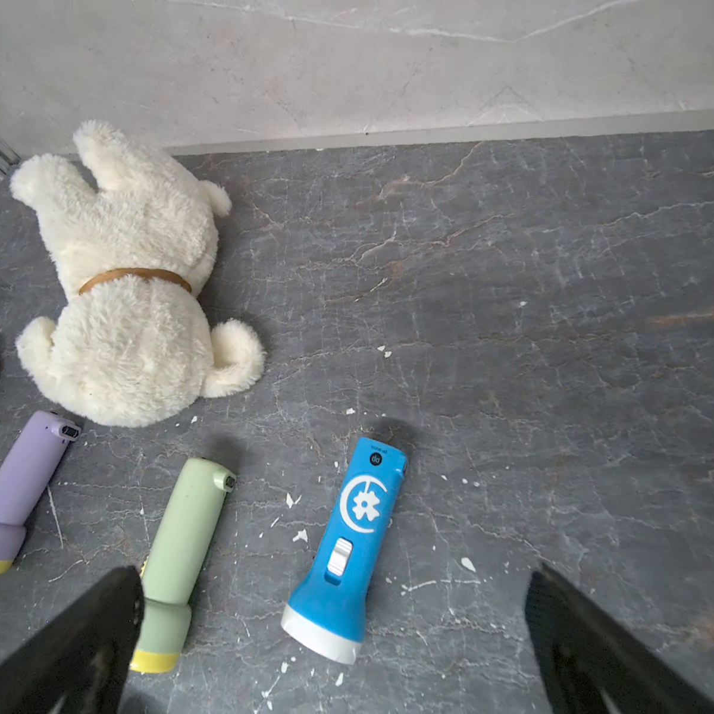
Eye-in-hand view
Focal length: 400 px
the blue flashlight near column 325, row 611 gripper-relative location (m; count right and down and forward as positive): (-0.008, 0.127, 0.076)
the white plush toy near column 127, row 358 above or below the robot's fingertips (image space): above
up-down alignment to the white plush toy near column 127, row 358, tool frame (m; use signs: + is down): 0.035
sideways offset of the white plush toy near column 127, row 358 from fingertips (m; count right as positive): -0.147
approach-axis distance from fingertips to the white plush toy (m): 0.182
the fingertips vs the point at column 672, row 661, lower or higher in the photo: higher
